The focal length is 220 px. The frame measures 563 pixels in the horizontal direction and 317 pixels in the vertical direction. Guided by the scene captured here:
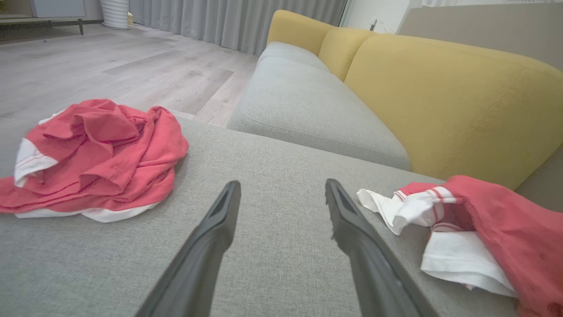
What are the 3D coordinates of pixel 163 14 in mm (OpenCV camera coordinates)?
(-1701, -2220, 3009)

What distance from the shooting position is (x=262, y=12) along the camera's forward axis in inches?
119.99

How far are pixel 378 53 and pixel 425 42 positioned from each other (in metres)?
0.28

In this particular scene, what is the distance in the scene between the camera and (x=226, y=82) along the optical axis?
182.9cm

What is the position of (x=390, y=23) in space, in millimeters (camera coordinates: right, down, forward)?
(863, -1147, 1658)

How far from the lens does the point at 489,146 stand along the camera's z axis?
54.0cm

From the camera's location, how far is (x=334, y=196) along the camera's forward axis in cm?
9.2

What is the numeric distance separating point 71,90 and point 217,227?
1.54 metres

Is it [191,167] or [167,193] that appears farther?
[191,167]

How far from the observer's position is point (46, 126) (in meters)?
0.21

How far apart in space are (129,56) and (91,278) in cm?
222.4

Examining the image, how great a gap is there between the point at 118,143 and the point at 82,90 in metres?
1.31

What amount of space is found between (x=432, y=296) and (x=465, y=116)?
1.796ft

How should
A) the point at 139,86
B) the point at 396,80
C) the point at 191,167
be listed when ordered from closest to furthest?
the point at 191,167 < the point at 396,80 < the point at 139,86

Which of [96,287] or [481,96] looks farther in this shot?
[481,96]

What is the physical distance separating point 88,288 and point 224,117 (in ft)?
3.98

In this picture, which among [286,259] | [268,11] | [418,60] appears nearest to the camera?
[286,259]

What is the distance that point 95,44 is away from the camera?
1801 millimetres

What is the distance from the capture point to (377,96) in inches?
39.95

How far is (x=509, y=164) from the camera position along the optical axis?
56.5 centimetres

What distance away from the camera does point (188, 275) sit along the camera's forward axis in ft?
0.20

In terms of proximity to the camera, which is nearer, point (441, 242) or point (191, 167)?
point (441, 242)

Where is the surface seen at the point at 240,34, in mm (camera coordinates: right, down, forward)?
(-611, -2012, 3194)
